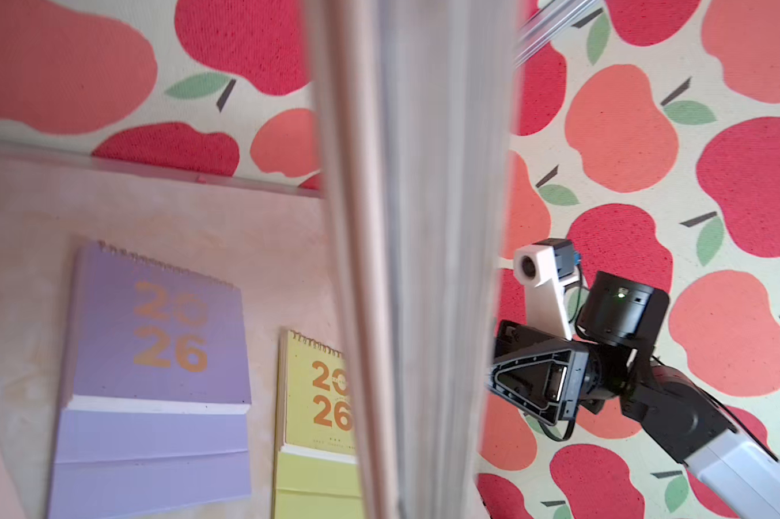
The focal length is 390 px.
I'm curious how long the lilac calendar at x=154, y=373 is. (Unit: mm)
218

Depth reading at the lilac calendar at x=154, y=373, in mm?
340

